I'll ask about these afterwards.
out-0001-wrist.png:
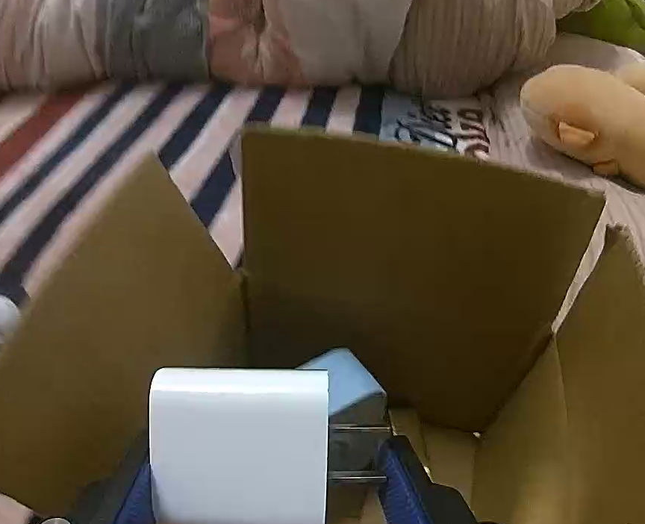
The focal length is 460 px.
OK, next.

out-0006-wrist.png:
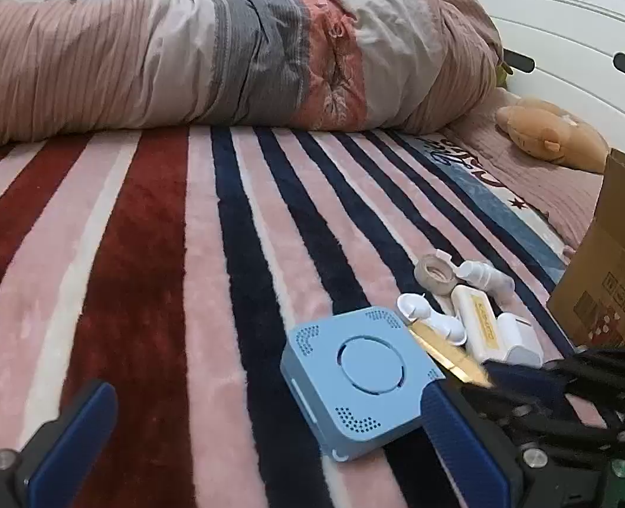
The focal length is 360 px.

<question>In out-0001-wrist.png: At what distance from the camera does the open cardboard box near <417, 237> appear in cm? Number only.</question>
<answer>18.5</answer>
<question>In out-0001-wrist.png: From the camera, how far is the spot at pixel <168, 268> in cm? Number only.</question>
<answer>16.7</answer>
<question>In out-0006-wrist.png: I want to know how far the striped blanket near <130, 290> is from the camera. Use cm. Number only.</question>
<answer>23.4</answer>
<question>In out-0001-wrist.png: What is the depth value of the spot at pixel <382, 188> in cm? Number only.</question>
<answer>17.5</answer>
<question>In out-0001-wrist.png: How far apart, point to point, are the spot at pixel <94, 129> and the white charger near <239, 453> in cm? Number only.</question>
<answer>53.9</answer>
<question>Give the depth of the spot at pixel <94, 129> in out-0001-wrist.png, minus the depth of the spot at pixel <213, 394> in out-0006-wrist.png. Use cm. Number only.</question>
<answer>32.8</answer>
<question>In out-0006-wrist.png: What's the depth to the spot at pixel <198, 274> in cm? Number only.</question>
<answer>26.4</answer>
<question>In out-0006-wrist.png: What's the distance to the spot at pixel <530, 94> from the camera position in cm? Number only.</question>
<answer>92.0</answer>
